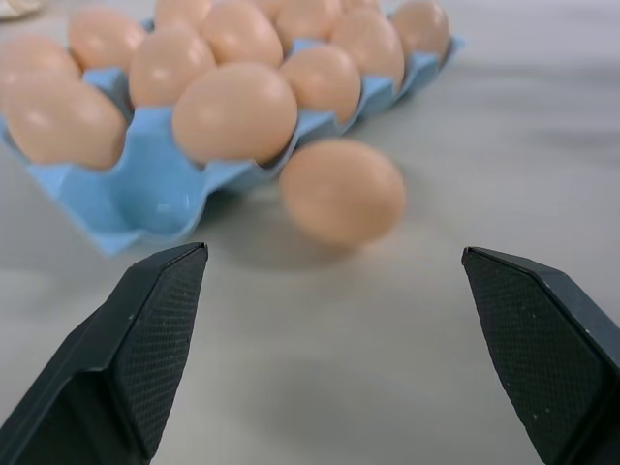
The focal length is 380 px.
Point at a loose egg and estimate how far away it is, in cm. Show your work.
Location: (342, 191)
Edge pixels: (293, 156), (390, 228)
Span in the image = sqrt((390 - 293)^2 + (228 - 156)^2) = 121 px
True span: about 4.7 cm
Distance = focal length * true span / span in the image = 380 * 4.7 / 121 = 14.8 cm
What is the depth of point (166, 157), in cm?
15.4
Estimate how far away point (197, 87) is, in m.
0.15
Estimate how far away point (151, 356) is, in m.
0.07
